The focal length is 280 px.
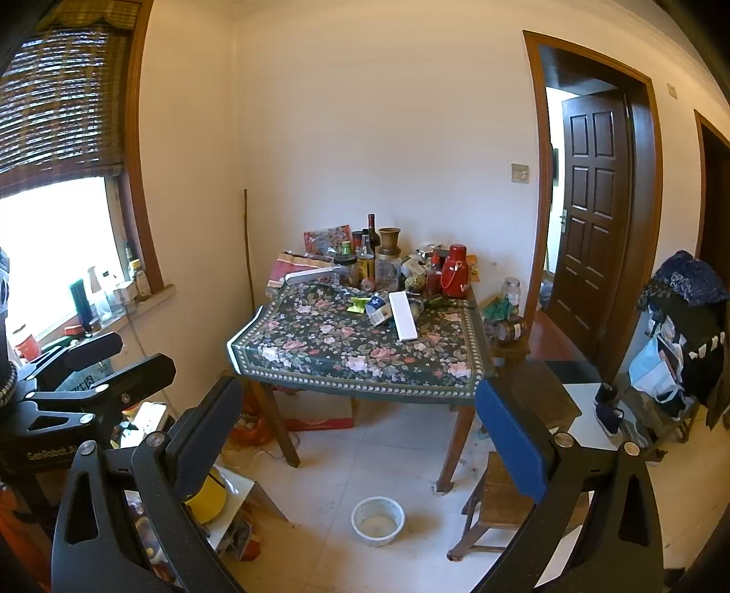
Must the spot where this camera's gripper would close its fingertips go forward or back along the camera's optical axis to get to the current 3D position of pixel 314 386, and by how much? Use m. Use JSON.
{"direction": "forward", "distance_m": 0.658}

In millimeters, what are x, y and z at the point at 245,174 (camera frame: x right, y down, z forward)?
(-620, -721, 1375)

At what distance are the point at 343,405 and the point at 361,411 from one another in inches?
9.55

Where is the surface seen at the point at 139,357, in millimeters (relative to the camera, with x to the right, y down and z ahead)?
(-830, 213, 831)

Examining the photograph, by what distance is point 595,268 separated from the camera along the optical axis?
1483mm

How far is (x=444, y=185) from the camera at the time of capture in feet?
3.819

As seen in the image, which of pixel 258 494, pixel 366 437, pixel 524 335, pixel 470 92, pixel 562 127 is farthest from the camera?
pixel 562 127

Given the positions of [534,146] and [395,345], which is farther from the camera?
[534,146]

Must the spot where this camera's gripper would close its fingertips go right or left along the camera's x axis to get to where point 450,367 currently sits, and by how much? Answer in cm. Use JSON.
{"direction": "right", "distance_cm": 23.6}

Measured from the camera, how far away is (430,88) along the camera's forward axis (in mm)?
967

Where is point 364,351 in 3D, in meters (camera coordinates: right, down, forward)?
(0.025, 0.133, 0.761)

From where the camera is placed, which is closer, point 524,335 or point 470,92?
point 470,92

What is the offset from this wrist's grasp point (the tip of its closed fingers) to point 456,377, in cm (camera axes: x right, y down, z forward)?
(24.9, 15.0, 51.5)

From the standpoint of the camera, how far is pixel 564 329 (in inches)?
75.42

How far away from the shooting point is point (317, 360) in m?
0.741

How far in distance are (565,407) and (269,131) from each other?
1.841 m

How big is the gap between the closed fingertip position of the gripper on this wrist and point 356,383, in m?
0.636

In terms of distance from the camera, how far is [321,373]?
755 millimetres

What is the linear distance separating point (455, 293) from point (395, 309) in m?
0.302

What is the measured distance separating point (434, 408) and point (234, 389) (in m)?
1.535

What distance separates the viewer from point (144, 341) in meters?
0.874

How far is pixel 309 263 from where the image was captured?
47.65 inches

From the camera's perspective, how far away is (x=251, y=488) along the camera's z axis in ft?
2.232

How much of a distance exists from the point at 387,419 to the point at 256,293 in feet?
3.515

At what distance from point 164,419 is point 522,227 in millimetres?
1547

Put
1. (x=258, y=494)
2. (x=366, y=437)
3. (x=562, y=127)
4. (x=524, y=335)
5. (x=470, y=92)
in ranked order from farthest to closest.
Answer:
(x=562, y=127)
(x=366, y=437)
(x=524, y=335)
(x=470, y=92)
(x=258, y=494)

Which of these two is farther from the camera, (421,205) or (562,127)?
(562,127)
